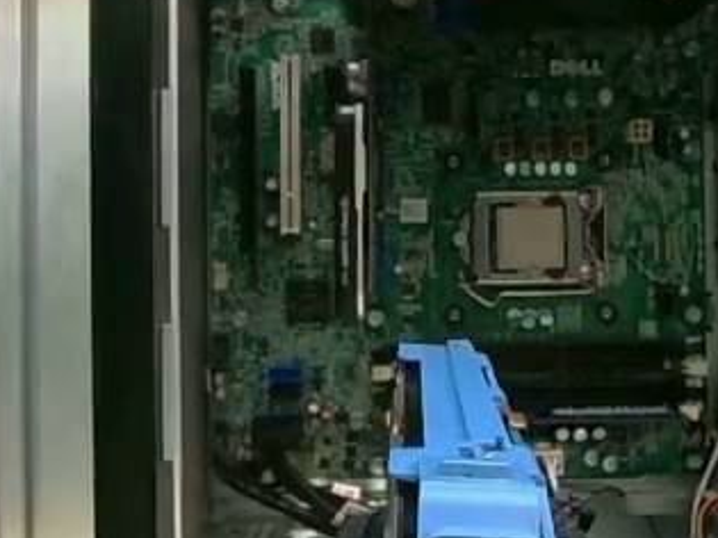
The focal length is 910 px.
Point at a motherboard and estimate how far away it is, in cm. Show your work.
Location: (495, 188)
Edges: (210, 233), (705, 233)
Apparent size = 705 − 210 = 495 px
Actual size ≈ 24.5 cm
Depth = focal length × actual size / apparent size = 910 × 24.5 / 495 = 45.0 cm
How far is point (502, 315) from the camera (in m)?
0.45
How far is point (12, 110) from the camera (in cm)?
46.0
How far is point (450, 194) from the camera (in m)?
0.45
